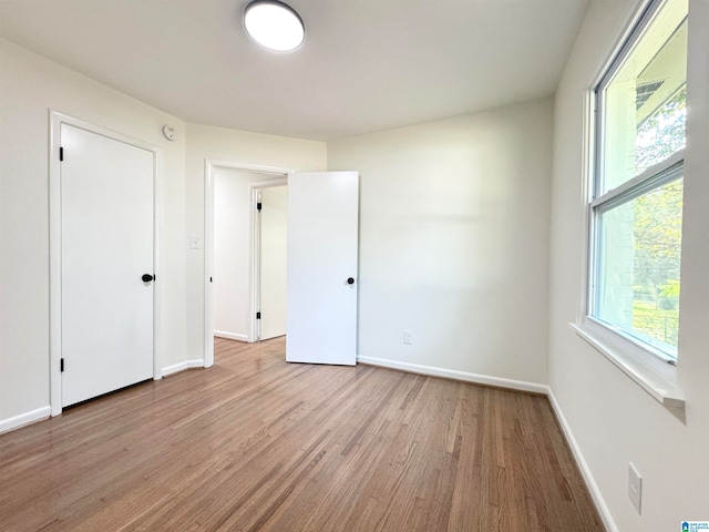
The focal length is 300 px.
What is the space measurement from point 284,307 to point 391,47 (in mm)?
3373

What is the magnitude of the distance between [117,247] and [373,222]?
2.24 meters

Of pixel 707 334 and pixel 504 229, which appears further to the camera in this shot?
pixel 504 229

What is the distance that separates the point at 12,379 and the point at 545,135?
410 cm

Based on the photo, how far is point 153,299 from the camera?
105 inches

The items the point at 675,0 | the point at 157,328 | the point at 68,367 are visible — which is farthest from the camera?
the point at 157,328

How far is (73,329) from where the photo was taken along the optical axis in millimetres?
2150

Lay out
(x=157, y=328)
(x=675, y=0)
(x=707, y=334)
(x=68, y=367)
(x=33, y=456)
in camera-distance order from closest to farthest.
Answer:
(x=707, y=334)
(x=675, y=0)
(x=33, y=456)
(x=68, y=367)
(x=157, y=328)

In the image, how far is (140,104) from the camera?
2.50 meters

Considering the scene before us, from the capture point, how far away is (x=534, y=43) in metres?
1.78

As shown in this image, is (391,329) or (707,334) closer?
(707,334)

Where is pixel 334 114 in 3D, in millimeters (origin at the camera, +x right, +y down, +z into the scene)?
(-184, -1361, 2682)

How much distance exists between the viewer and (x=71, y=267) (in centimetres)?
213

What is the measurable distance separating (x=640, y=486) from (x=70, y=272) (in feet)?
10.7

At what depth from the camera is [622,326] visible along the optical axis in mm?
1273

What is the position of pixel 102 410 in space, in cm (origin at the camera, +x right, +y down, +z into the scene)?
(-181, 104, 213)

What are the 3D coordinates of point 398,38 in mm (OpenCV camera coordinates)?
(254, -1321, 1729)

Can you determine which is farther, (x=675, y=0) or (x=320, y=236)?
(x=320, y=236)

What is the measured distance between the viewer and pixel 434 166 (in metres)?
2.82

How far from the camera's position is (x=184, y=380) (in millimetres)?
2670

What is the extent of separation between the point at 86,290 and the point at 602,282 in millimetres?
3336

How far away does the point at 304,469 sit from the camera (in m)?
1.55

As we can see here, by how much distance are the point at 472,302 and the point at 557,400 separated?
0.93 m
